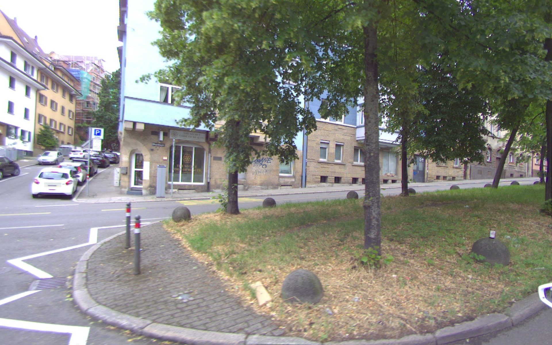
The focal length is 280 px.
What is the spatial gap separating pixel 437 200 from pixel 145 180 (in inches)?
578

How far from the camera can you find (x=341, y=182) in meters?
24.1

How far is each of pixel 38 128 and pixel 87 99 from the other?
21542mm

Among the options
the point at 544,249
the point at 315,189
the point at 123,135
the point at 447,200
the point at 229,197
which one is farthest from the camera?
the point at 315,189

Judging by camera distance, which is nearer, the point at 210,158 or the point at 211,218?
the point at 211,218

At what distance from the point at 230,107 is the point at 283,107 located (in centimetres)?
100

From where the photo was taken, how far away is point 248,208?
1090cm

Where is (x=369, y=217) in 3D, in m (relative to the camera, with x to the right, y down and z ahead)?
(1.26, 0.57, 3.92)

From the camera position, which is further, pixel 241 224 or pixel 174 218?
pixel 174 218

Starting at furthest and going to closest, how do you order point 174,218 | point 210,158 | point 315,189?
1. point 315,189
2. point 210,158
3. point 174,218

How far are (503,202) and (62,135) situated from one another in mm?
65957

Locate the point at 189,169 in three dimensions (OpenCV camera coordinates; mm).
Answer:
(-5582, -305, 17730)

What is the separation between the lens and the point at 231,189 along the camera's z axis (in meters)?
7.97

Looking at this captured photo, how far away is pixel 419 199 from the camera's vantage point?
32.9 ft

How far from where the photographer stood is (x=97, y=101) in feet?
168

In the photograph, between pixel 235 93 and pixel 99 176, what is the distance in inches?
1026

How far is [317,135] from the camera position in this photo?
74.4 ft

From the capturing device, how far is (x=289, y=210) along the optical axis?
8.44 meters

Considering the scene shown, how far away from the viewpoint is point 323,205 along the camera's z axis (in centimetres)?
932

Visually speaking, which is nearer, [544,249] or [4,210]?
[544,249]

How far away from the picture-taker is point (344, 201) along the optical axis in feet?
33.1

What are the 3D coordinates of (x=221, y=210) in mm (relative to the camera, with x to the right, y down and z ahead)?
(-1550, 958, 7794)

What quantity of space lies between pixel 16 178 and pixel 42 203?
37.1 ft
